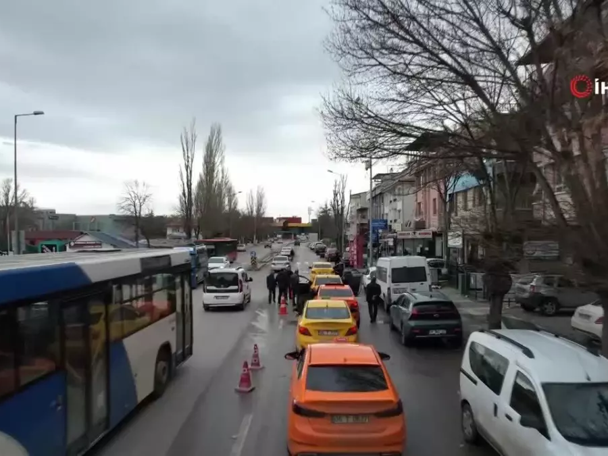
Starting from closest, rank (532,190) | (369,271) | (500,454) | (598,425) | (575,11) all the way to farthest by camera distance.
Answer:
1. (598,425)
2. (500,454)
3. (575,11)
4. (532,190)
5. (369,271)

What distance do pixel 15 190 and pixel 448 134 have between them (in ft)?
91.1

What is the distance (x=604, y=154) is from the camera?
34.9ft

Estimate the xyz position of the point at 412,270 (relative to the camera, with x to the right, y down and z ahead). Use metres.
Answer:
(4.42, 1.73, 24.17)

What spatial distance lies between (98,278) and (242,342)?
9.57 metres

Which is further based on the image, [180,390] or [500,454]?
[180,390]

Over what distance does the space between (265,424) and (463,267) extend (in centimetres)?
2478

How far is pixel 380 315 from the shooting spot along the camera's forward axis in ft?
79.8

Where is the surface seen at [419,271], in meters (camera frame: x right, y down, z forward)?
(4.69, 1.76, 24.16)

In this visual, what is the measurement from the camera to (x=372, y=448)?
6632 millimetres

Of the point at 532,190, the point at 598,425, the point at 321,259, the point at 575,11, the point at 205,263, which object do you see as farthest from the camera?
the point at 321,259

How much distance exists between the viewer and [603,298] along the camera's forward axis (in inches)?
390

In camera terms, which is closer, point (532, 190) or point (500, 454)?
point (500, 454)

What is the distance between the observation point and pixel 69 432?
684 cm

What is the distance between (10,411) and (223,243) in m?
56.3

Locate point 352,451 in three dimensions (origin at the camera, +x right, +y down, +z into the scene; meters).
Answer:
(0.54, 2.48, 6.60)

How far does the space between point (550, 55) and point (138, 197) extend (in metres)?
61.1

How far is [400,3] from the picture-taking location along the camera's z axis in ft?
37.8

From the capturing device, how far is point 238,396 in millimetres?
10711

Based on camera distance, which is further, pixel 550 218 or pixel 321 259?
pixel 321 259

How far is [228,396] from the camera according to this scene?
10738mm

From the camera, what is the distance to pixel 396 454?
266 inches

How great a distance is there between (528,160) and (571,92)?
1.71m
